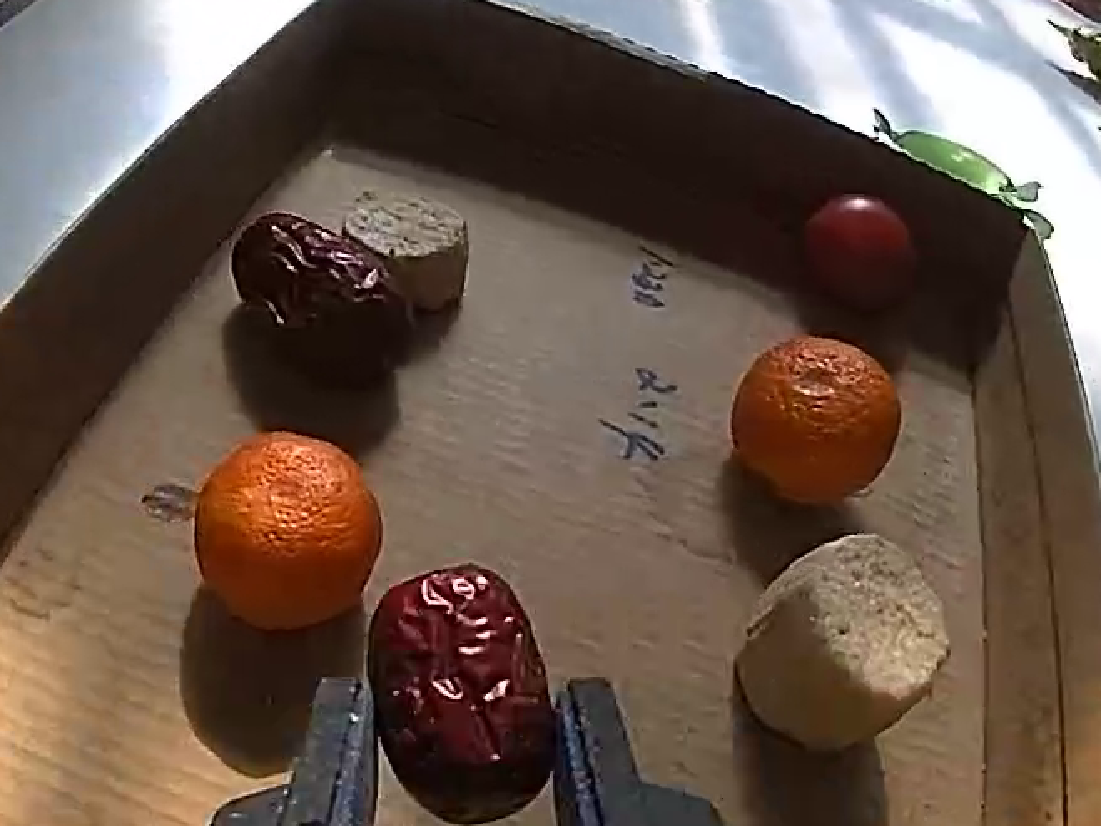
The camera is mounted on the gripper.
(1) If a grasp were aimed at the exact centre of this view, on which side of the gripper would the small red fruit seen at (857, 248) be, left or right?
Solution: right
(2) To move the view from the dark date seen at (314, 288) over to the small red fruit seen at (857, 248), should the frame pan left or right?
Solution: right
